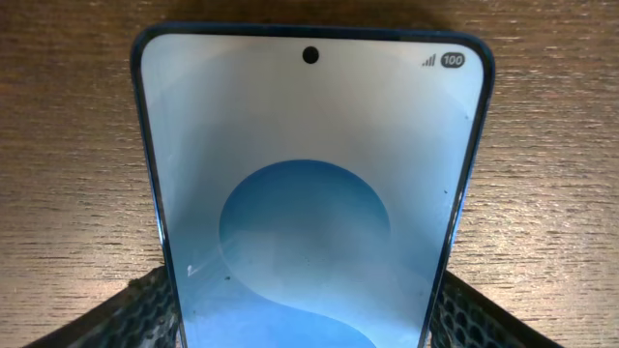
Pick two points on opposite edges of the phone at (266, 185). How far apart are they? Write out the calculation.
Actual size ≈ 7.1 cm
Edges: (152, 185), (466, 185)
Size in pixels = 466 − 152 = 314 px
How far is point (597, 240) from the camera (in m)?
0.093
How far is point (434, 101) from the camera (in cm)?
6.4
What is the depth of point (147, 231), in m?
0.093
